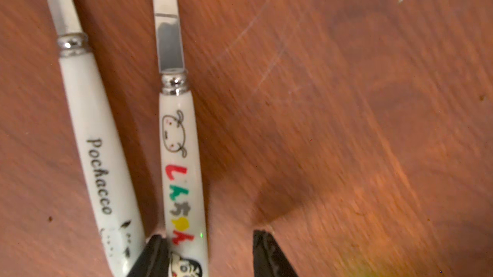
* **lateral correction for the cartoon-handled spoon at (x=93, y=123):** 3.6 cm left
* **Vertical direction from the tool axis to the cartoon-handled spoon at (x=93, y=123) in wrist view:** up
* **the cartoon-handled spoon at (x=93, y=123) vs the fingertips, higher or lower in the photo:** higher
